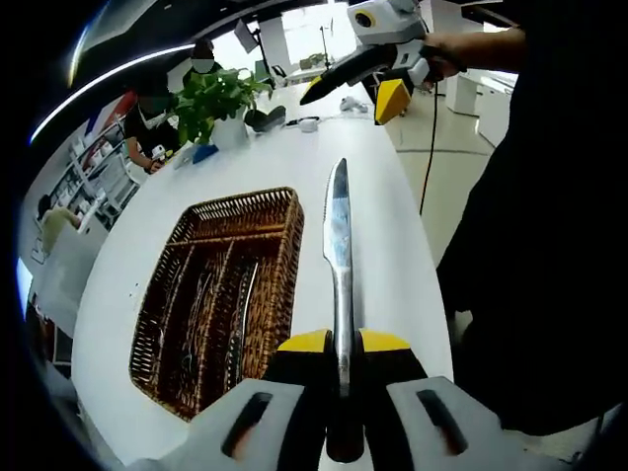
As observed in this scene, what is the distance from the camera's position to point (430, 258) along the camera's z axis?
0.250m

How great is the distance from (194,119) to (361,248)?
65.2 centimetres

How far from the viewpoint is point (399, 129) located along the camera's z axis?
2.039 metres

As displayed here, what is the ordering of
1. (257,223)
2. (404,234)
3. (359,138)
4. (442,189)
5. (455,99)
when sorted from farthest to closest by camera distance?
(455,99)
(442,189)
(359,138)
(257,223)
(404,234)

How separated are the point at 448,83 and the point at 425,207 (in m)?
2.696

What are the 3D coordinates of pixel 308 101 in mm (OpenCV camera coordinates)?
(-12, -188, 249)

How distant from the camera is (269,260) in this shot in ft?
0.988

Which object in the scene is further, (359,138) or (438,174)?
(438,174)

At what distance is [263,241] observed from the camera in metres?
0.281

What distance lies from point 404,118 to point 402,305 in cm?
280.9

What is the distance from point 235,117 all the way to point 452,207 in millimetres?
1391

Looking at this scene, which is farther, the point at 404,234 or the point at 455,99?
the point at 455,99

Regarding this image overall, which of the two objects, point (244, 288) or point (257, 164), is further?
point (257, 164)

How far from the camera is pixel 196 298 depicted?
0.930 feet

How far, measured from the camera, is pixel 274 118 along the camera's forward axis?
644 mm

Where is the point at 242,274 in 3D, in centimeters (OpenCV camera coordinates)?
(-10.7, 5.6, 29.3)

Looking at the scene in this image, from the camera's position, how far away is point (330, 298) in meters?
0.250

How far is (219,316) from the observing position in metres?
0.231

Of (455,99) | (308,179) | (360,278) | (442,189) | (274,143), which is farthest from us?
(455,99)

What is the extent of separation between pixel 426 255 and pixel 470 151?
2168 mm

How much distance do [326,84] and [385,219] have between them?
0.220 metres

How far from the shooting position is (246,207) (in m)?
0.364

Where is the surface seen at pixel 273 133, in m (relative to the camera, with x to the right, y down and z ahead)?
(-0.151, -0.357, 0.665)
